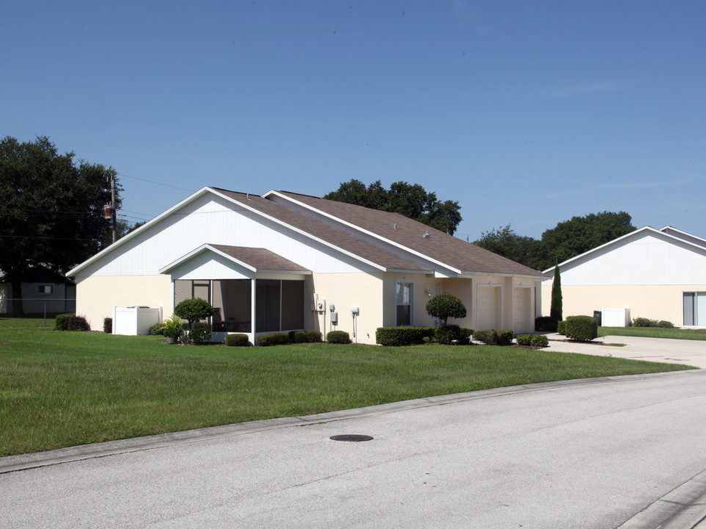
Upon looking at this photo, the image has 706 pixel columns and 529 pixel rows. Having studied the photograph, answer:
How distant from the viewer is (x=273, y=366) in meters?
18.0

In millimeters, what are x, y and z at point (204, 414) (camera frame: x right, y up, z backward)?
(-2346, -2358, -10905)

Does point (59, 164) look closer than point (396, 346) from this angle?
No

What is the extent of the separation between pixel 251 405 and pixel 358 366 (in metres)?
6.49

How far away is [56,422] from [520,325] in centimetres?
2772

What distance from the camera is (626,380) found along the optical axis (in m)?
17.3

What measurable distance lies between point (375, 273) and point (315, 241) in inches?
122

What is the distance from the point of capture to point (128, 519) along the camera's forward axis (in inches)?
235

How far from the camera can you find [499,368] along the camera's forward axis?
18448 mm

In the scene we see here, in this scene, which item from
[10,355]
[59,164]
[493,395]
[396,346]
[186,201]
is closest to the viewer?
[493,395]

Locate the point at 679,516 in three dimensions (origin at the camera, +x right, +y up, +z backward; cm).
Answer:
(298, -230, -644)

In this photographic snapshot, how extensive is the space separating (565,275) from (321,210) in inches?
797

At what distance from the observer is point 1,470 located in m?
7.55

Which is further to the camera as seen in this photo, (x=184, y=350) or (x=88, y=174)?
(x=88, y=174)

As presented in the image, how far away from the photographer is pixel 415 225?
39464 millimetres

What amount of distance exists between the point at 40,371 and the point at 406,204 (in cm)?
5761

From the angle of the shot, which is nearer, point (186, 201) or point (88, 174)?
point (186, 201)

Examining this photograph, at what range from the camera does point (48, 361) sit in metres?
18.3

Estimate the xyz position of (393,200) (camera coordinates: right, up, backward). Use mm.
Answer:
(4136, 6650, -72088)

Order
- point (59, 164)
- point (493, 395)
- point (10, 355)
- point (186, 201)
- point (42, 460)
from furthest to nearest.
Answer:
1. point (59, 164)
2. point (186, 201)
3. point (10, 355)
4. point (493, 395)
5. point (42, 460)

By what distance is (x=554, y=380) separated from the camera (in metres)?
16.6

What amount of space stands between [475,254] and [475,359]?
50.3 ft

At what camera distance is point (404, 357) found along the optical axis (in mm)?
21039
